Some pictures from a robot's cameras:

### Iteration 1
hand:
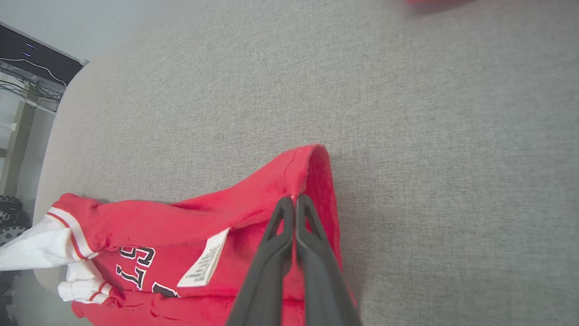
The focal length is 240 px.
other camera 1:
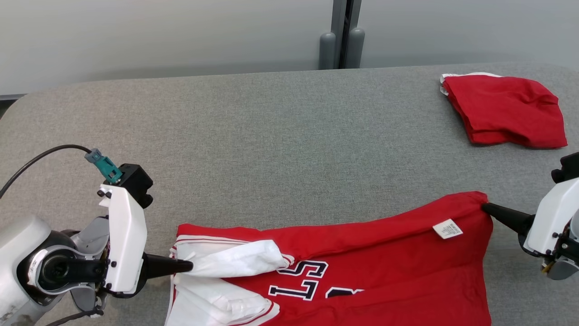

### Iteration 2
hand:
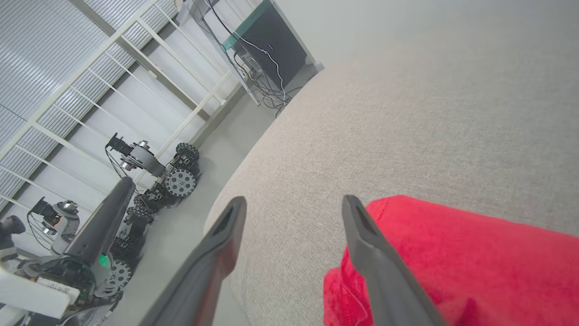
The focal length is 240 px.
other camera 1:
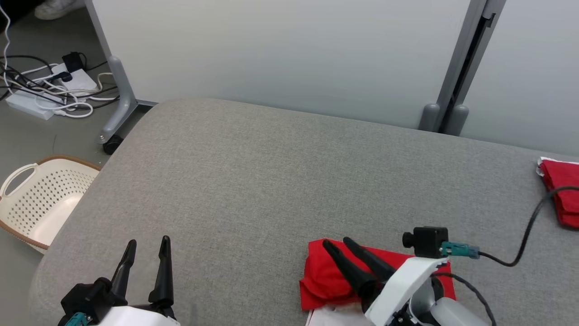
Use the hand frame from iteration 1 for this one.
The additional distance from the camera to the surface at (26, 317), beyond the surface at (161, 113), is 998 millimetres.
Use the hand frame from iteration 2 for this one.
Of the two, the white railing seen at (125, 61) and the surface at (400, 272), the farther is the white railing seen at (125, 61).
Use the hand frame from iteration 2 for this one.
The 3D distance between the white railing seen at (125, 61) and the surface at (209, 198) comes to 1459 millimetres.
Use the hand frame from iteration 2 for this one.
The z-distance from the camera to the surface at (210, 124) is 2295 millimetres.
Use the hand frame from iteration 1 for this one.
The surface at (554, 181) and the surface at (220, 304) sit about 224 millimetres from each other.
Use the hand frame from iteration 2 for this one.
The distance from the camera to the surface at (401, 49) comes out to 371 millimetres.
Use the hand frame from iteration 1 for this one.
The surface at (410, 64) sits 159 millimetres from the camera.
